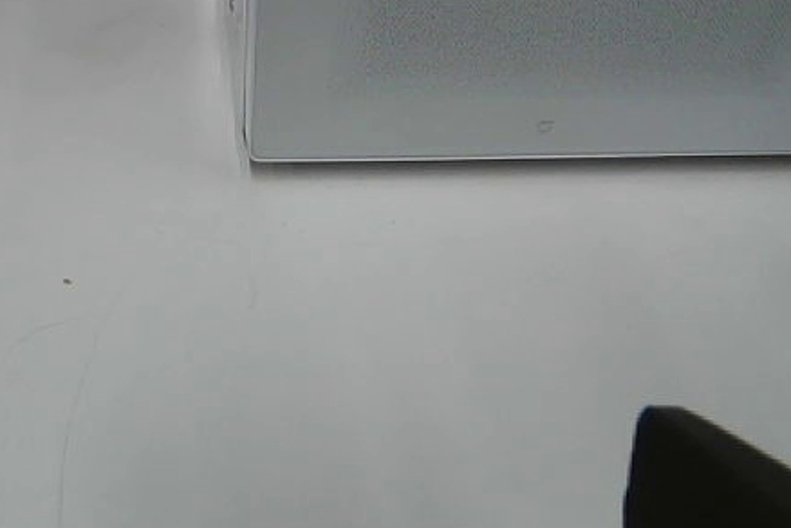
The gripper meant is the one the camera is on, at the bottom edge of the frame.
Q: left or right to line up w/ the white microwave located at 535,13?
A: right
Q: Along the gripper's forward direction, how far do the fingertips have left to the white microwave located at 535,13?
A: 0.392 meters
